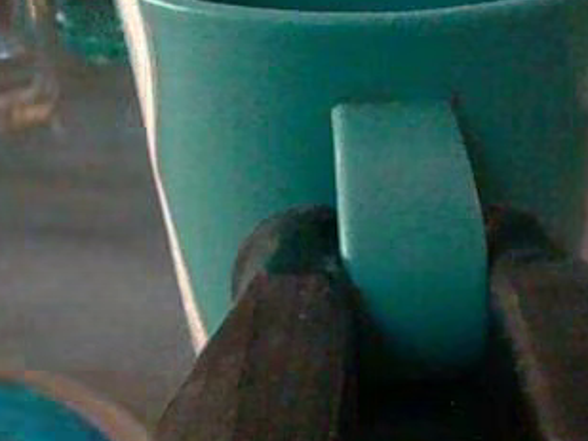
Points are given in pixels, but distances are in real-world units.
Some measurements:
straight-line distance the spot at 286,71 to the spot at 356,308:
3.6 centimetres.
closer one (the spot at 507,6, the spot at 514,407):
The spot at 514,407.
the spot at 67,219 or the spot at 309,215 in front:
The spot at 309,215.
